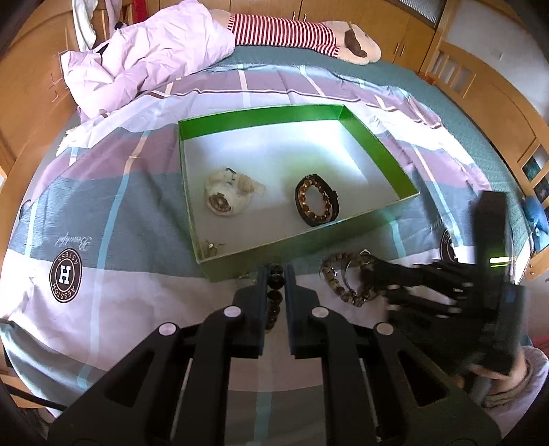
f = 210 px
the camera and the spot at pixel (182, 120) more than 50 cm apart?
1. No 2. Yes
1
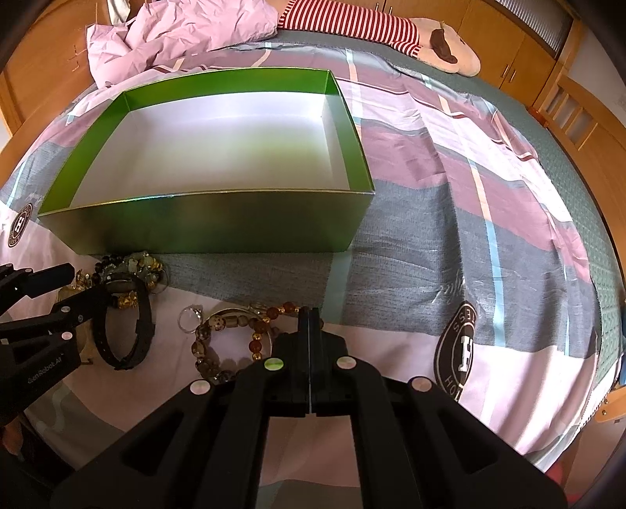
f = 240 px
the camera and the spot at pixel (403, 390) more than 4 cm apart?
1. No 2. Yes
2
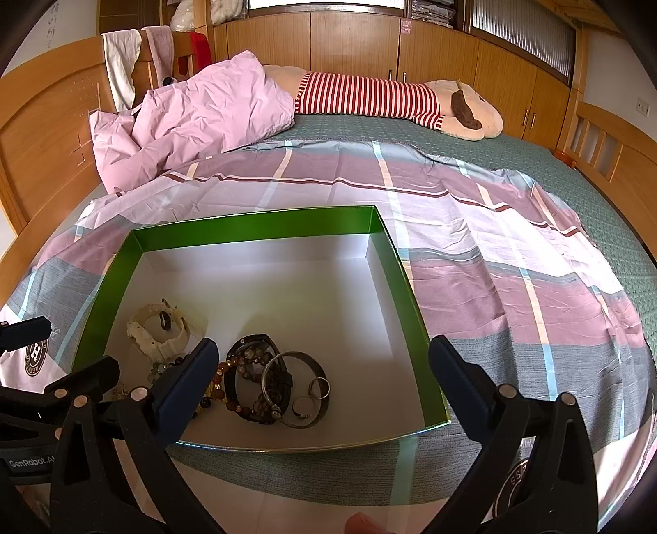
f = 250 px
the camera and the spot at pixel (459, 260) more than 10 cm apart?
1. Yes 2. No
1
